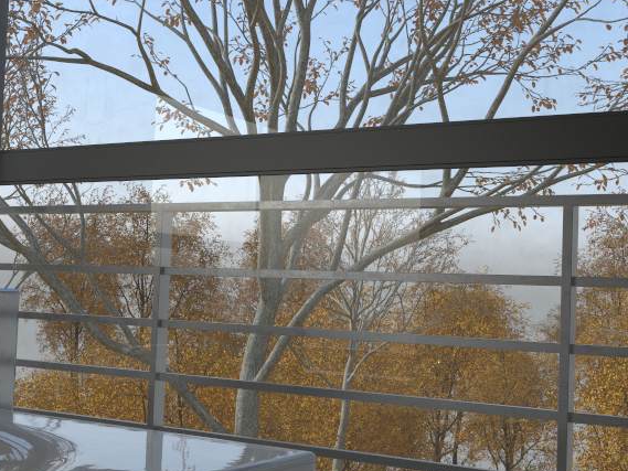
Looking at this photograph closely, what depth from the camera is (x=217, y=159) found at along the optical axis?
7.38ft

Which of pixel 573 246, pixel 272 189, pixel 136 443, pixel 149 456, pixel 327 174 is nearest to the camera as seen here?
pixel 149 456

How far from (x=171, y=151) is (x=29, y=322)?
1.98 metres

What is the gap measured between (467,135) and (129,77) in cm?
1060

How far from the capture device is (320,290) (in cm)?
1417

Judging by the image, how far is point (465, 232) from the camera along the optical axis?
3.47 meters

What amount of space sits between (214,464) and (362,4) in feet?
51.1

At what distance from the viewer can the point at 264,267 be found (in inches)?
562

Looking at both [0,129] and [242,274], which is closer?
[242,274]

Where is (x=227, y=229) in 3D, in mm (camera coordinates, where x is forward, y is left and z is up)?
(3699, 325, 21)

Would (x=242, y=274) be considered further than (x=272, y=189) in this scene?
No

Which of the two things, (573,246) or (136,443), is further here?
(573,246)

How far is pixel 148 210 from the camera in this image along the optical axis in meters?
5.41

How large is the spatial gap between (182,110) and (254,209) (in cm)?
738

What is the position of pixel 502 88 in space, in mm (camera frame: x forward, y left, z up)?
(12972, -2495, 1941)

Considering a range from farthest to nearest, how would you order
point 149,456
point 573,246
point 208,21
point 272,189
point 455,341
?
1. point 272,189
2. point 573,246
3. point 455,341
4. point 208,21
5. point 149,456

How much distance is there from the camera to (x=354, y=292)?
42.4 meters

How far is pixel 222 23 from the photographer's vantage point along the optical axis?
3.96 metres

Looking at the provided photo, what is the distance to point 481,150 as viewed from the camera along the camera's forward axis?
6.29 feet

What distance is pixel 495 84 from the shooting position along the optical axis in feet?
11.7

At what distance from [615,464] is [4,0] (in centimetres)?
4883

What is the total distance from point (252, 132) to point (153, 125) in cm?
928

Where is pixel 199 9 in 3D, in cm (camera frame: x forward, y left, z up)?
(396, 46, 91)
